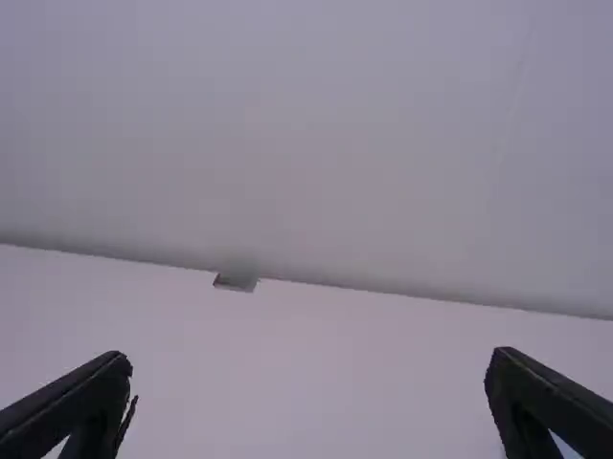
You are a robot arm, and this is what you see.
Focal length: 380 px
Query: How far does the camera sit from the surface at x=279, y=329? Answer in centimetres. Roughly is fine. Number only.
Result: 50
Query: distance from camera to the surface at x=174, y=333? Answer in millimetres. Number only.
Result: 499
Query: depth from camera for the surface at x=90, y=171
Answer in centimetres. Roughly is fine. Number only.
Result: 55
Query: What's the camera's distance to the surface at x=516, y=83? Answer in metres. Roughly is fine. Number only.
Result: 0.36
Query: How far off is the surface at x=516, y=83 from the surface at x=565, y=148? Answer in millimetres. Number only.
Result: 93
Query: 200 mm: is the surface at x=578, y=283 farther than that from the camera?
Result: Yes.
